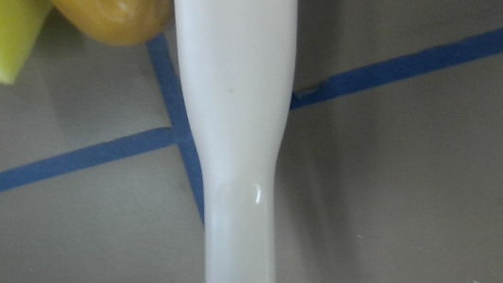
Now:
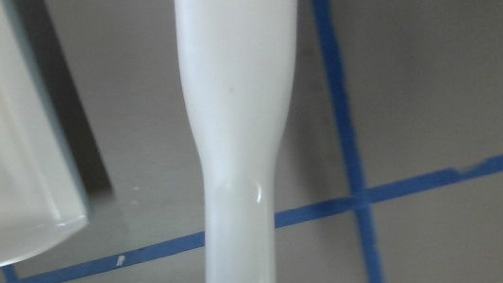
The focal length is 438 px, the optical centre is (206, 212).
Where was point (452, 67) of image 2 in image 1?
out of view
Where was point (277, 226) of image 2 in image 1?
[93, 163]
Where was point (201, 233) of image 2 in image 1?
[5, 172]
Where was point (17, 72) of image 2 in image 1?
out of view
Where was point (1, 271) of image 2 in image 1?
out of view
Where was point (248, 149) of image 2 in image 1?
moved
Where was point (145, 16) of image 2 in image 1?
out of view
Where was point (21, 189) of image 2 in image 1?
out of view
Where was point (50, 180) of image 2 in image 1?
out of view
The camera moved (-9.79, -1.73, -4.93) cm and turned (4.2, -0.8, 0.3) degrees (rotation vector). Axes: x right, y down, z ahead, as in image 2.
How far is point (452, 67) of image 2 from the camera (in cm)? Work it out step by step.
In image 1: out of view, so can't triangulate
Depth by eye: about 23.4 cm
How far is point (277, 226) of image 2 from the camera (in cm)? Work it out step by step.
In image 1: (93, 163)
Lens distortion: small
Without the rotation = (93, 163) rotated by (-4.2, 0.8, -0.3) degrees = (100, 196)
Disparity in x = 100 - 277 = -177 px
Pixels from centre = 100 - 206 = -106 px
Depth = (focal length * move right - pixels from centre * move ahead) / disparity = (438 * (-9.79) - (-106) * (-4.93)) / (-177) = (-4288.02 - 522.58) / (-177) = -4810.6 / (-177) = 27.2 cm
